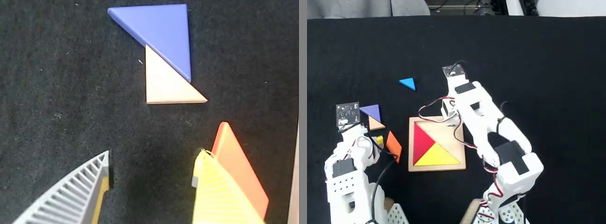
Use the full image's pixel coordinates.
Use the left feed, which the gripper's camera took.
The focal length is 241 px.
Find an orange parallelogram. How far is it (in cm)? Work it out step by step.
Pixel: (237, 162)
Opposite edges: (217, 131), (264, 219)
Size in the image = √((264 − 217)² + (219 − 131)²) = 100 px
Actual size ≈ 5.3 cm
Distance from the camera = focal length × actual size ÷ size in the image = 241 × 5.3 ÷ 100 = 12.8 cm
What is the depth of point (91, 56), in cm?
15.2
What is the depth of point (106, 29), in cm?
15.3
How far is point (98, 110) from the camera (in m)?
0.149
